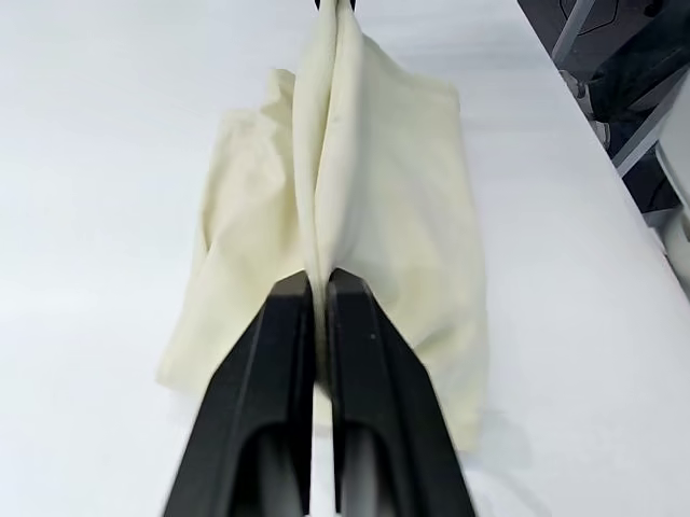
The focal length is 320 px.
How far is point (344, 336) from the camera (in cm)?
6.5
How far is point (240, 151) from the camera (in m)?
0.244
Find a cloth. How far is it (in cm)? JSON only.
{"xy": [321, 209], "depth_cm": 9.4}
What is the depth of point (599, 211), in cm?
21.4
